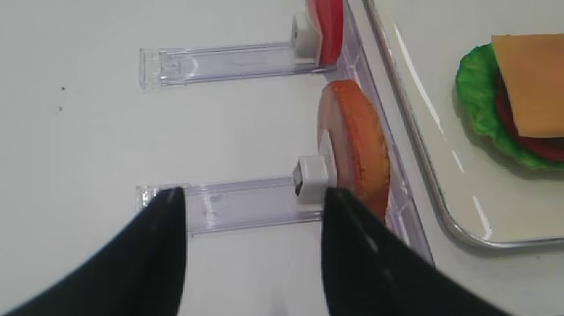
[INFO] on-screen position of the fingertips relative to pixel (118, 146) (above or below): below
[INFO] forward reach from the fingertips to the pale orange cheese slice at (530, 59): 8.9 inches
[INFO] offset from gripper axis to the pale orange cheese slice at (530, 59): right 7.9 inches; down 1.2 inches
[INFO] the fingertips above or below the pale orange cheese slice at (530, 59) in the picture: below
